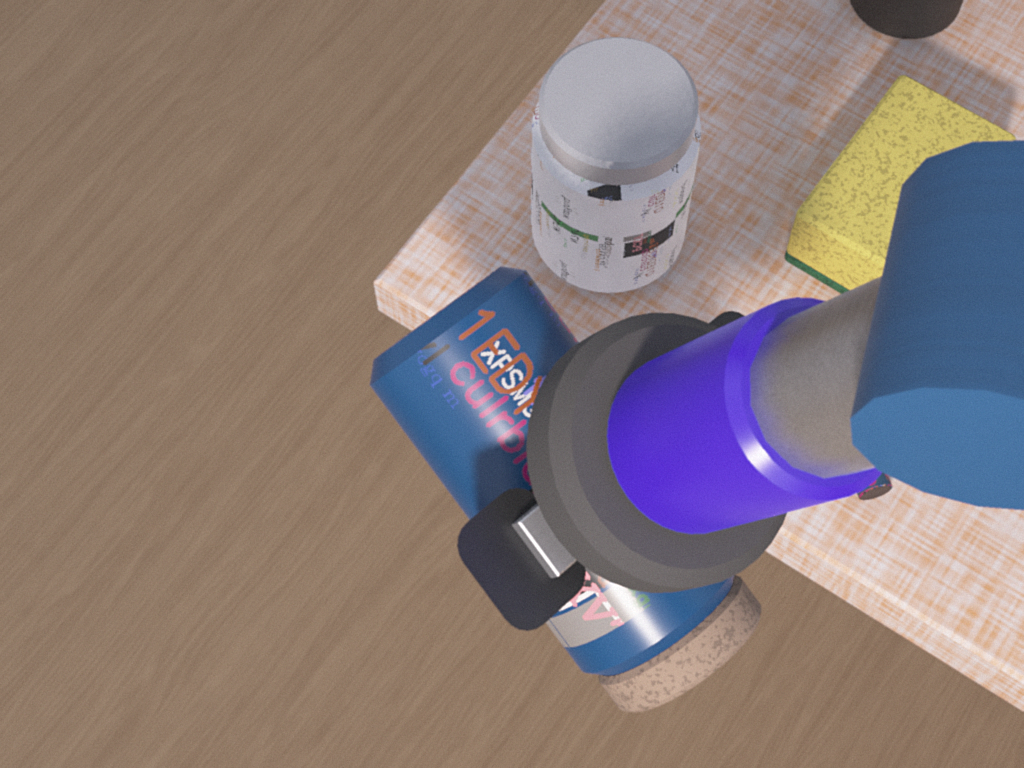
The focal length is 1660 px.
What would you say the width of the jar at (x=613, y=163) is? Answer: Approx. 64 mm
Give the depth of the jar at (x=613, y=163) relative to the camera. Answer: Approx. 624 mm
